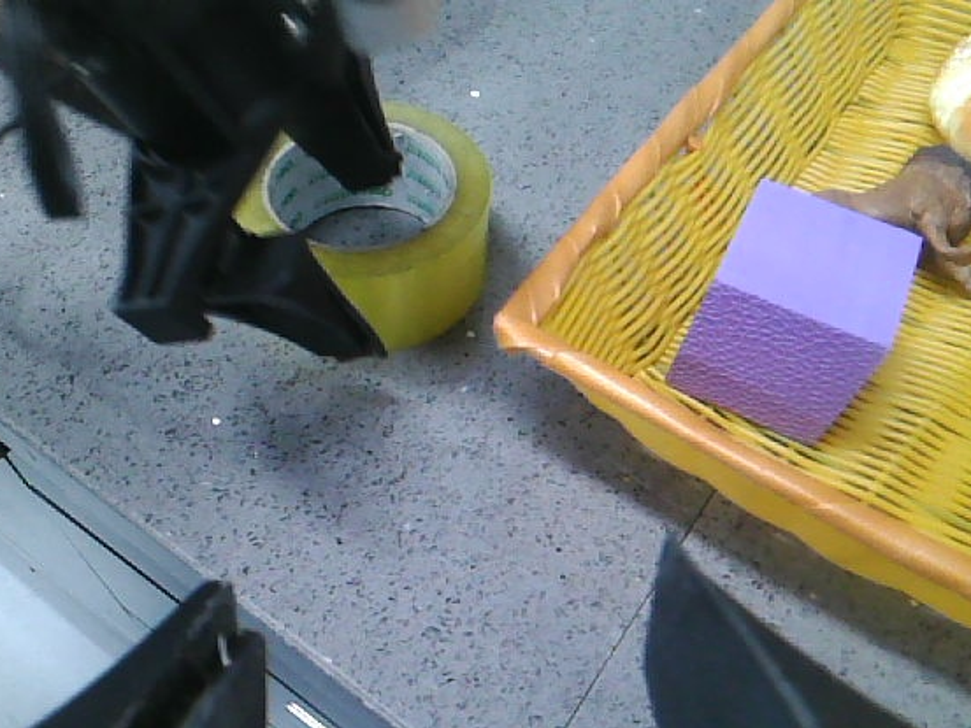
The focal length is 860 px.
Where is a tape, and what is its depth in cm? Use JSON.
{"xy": [411, 288], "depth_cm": 34.4}
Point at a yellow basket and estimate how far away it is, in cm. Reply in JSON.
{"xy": [813, 104], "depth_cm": 42.6}
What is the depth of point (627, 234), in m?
0.329
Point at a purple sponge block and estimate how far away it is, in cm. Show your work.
Pixel: (794, 328)
Edge pixels: (751, 418), (850, 211)
Size in the image = sqrt((850 - 751)^2 + (418 - 211)^2) = 229 px
Real size: about 8.1 cm
Distance = focal length * real size / size in the image = 860 * 8.1 / 229 = 30.4 cm
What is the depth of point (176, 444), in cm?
34.5
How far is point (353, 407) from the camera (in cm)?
35.5
